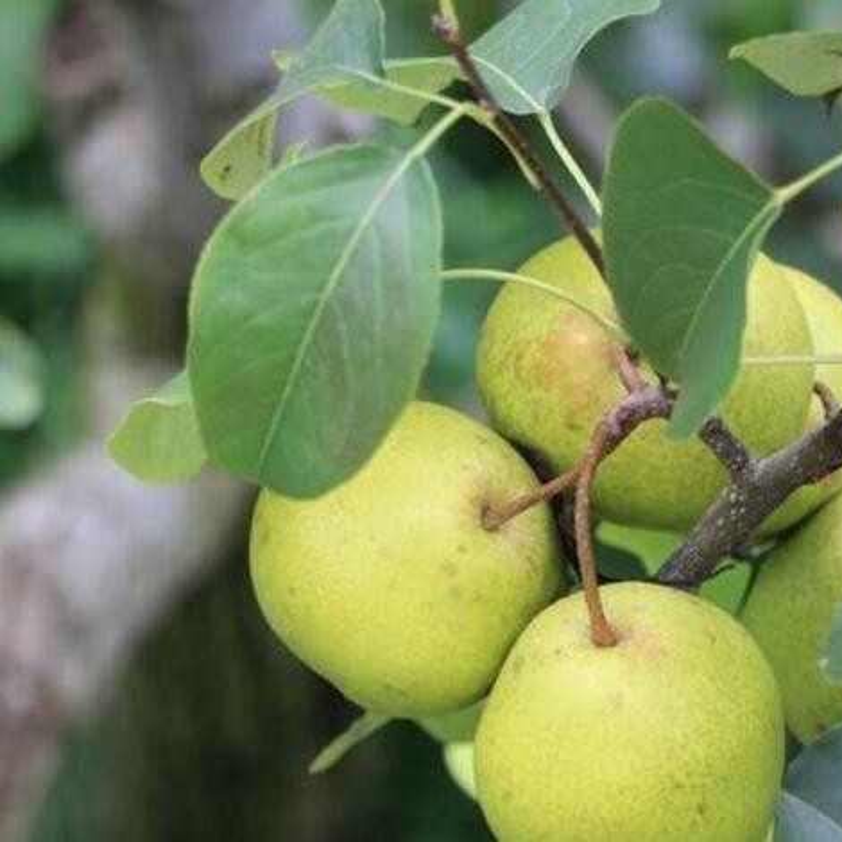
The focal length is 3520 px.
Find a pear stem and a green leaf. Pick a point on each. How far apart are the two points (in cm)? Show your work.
Pear stem: pixel (586, 481), depth ≈ 86.1 cm
Green leaf: pixel (314, 314), depth ≈ 80.9 cm
Gap in the image plane ≈ 7.3 cm
Depth gap = 86.1 - 80.9 = 5.2 cm
Total distance = √(gap in the image plane² + depth gap²) = √(7.3² + 5.2²) = 9.0 cm
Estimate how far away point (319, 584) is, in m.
0.878
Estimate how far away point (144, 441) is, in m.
0.913
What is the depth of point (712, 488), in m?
0.917
